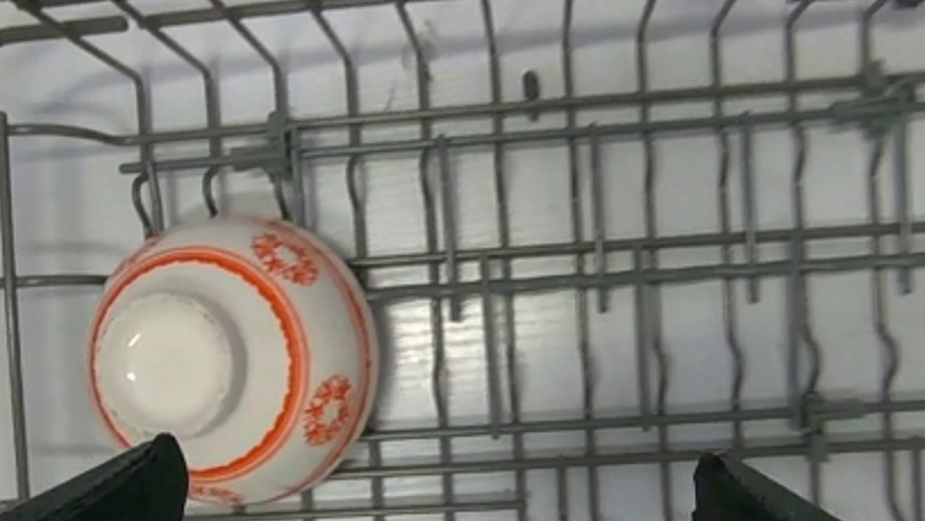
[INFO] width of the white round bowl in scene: 3.9 in
